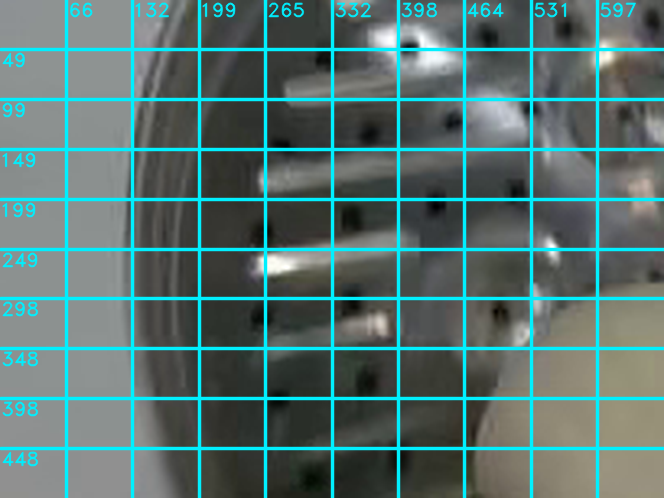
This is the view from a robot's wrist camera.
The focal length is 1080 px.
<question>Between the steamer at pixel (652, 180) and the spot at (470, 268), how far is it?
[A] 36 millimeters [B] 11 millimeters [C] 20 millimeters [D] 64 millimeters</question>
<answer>[D] 64 millimeters</answer>
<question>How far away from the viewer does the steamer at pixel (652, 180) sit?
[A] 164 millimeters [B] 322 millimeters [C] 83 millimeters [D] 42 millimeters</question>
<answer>[B] 322 millimeters</answer>
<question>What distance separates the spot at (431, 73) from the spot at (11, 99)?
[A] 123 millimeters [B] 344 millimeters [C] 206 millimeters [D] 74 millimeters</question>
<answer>[C] 206 millimeters</answer>
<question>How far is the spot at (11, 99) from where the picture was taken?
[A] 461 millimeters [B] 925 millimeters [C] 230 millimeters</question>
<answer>[A] 461 millimeters</answer>
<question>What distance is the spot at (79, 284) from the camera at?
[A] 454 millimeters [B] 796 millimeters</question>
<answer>[A] 454 millimeters</answer>
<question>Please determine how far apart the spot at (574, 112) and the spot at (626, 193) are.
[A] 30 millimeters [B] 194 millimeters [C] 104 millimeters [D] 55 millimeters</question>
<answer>[A] 30 millimeters</answer>
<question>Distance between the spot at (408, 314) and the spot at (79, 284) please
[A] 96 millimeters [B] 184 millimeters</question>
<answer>[B] 184 millimeters</answer>
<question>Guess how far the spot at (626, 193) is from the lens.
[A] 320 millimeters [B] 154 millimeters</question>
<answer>[A] 320 millimeters</answer>
